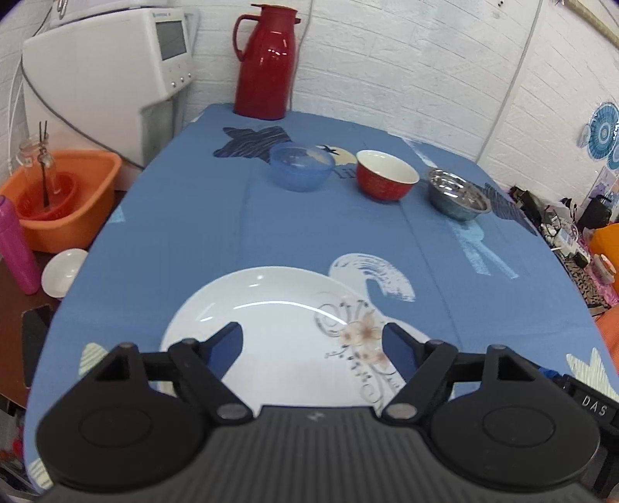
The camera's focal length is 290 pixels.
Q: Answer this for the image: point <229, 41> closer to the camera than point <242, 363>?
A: no
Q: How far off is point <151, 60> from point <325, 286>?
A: 56.2 cm
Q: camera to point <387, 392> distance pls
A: 20.4 cm
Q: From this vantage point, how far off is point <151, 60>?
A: 40.1 cm
